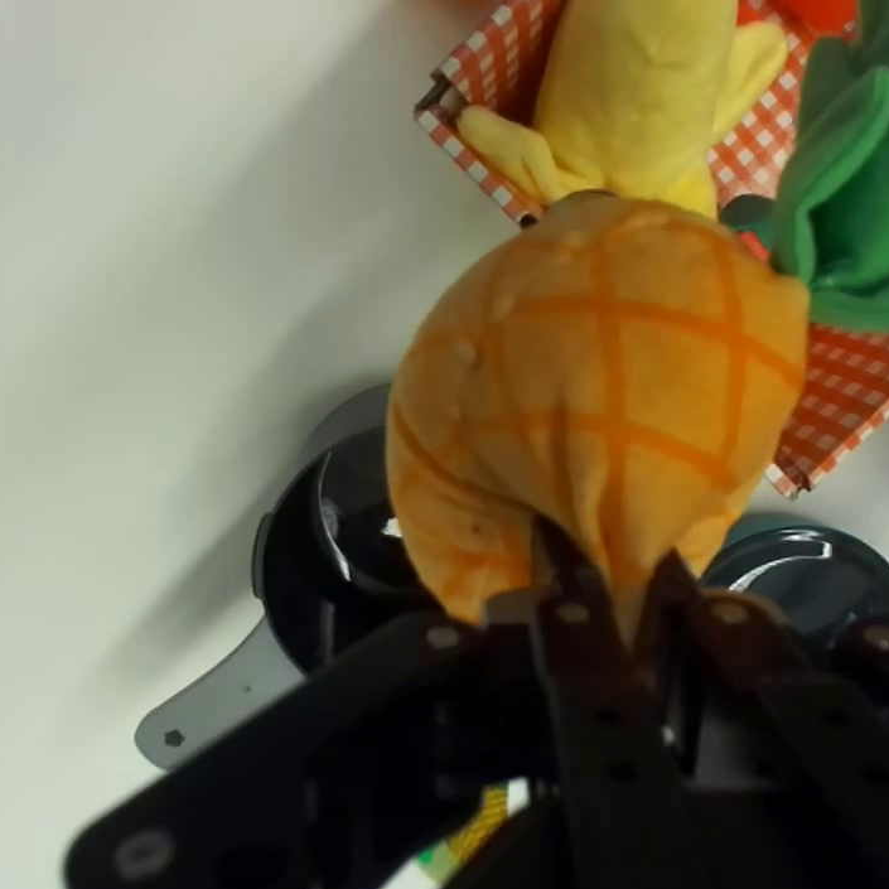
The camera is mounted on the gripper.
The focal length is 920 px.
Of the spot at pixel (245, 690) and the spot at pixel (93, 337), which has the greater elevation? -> The spot at pixel (245, 690).
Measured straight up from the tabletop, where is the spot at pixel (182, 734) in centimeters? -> 6.1 cm.
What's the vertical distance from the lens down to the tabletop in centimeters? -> 38.6 cm.
